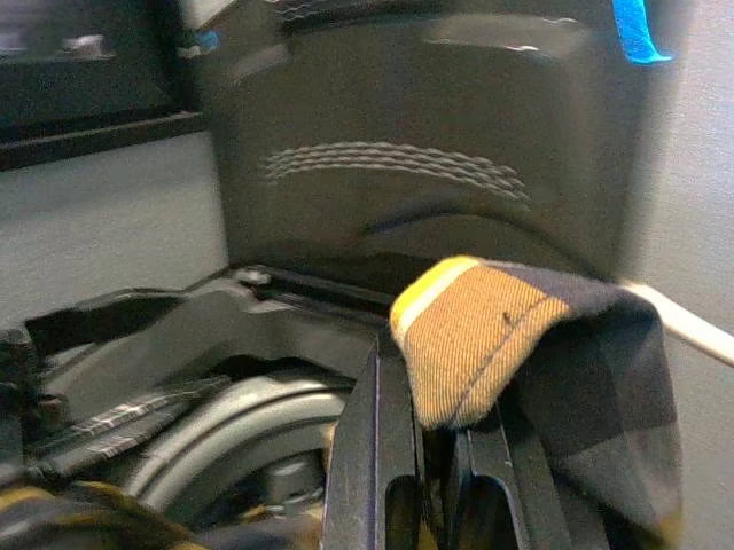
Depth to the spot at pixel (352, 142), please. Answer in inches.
about 15.2 inches
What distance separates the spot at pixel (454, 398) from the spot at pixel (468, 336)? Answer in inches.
about 0.4 inches
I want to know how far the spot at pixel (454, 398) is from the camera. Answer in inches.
about 2.8 inches
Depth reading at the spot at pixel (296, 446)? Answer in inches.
about 21.0 inches
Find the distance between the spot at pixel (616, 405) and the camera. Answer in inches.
about 3.4 inches
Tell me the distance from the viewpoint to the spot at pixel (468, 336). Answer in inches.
about 2.9 inches
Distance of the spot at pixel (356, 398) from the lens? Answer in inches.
about 3.0 inches
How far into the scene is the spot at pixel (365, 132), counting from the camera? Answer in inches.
about 14.7 inches
